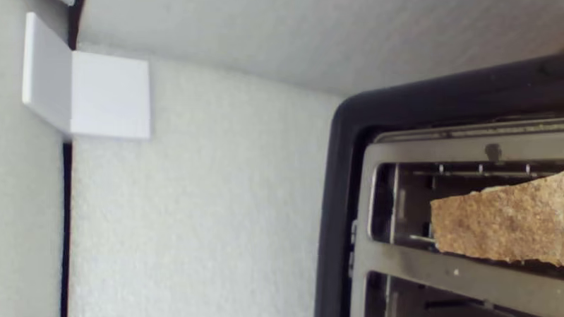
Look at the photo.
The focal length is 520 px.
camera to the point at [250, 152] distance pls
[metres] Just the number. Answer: 0.46
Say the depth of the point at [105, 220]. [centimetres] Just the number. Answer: 39
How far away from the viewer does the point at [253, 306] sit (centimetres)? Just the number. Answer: 42
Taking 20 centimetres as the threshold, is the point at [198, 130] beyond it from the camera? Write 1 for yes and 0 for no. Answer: 1
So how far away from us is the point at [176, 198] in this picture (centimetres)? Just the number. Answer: 42
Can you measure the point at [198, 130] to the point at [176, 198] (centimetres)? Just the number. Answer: 6
